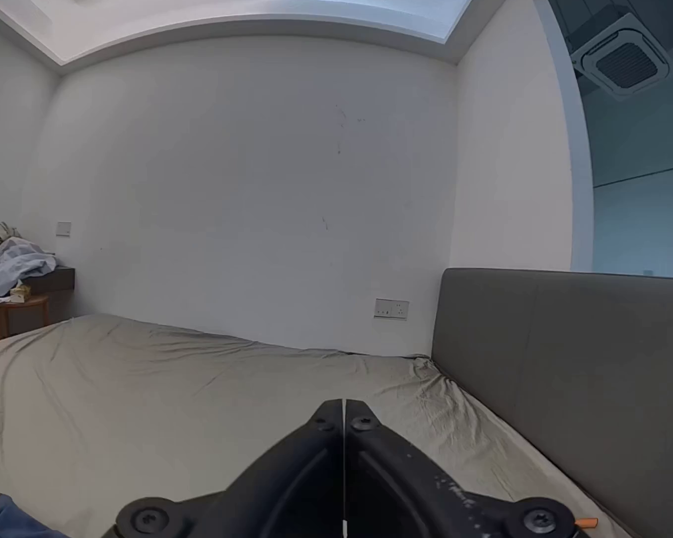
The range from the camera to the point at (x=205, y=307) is 4.5 feet.
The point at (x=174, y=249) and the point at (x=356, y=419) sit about 5.1 feet from each other.
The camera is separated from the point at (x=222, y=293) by 4.5 feet.
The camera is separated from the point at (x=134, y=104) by 4.4 feet.
